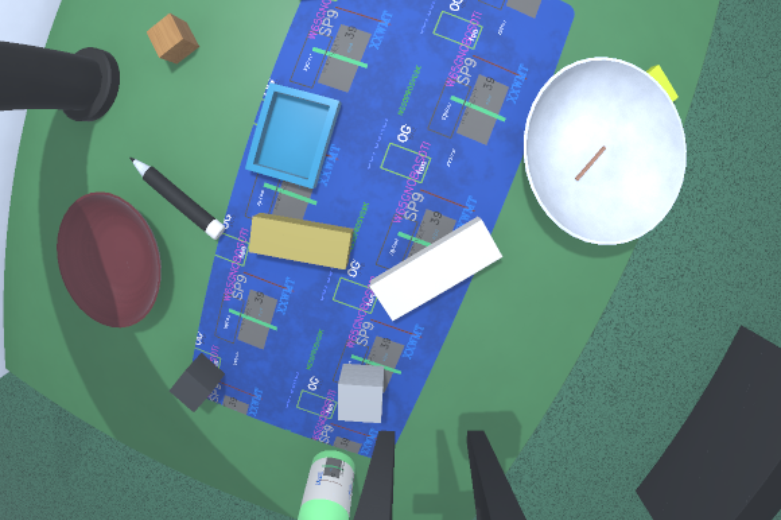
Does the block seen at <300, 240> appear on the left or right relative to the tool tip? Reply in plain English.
Left for the block seen at <300, 240>.
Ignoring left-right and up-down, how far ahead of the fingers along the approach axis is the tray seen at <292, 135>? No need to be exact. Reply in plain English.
Something like 0.31m.
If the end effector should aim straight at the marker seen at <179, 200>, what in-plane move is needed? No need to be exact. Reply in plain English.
Slide 0.25m to the left and 0.06m up.
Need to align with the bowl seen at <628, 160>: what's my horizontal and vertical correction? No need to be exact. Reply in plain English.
About 0.23m to the right and 0.10m up.
